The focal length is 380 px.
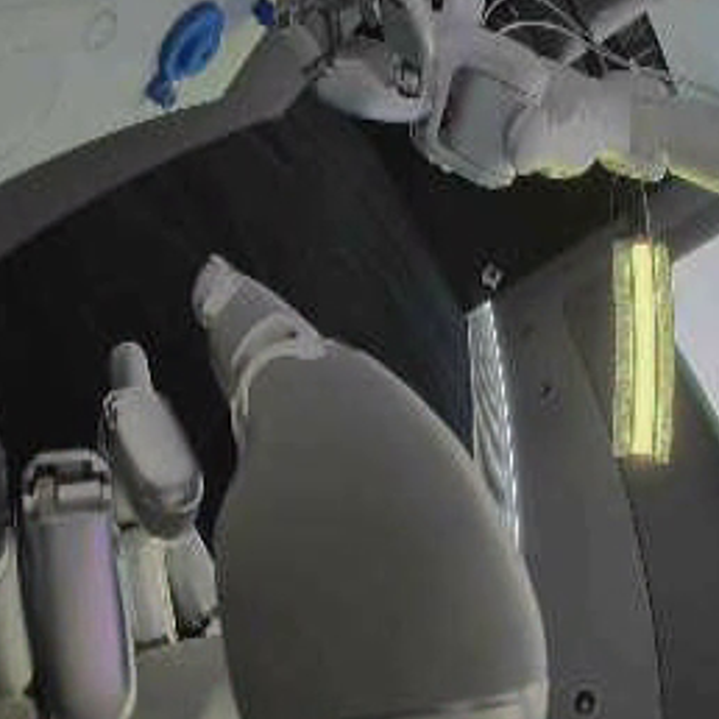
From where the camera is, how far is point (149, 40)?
0.657 ft

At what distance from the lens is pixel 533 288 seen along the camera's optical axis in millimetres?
2943

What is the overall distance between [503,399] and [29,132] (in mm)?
2562

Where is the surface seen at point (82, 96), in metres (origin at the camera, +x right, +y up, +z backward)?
(-0.164, 0.146, -0.178)

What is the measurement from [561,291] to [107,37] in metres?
3.078

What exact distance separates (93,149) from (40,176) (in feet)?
0.190

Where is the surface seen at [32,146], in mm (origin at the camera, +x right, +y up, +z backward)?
(-191, 118, -162)

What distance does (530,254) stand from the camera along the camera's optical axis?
2999 mm

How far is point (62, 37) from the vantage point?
12.9 cm

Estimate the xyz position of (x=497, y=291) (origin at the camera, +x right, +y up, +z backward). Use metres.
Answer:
(1.154, 0.457, -3.125)

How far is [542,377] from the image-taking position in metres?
2.380

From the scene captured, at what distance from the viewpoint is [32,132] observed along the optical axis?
0.505ft

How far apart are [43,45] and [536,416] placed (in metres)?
2.463

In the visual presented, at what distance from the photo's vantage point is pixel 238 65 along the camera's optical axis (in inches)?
14.52

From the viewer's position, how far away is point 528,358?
2546 mm

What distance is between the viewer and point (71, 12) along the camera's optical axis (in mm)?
123
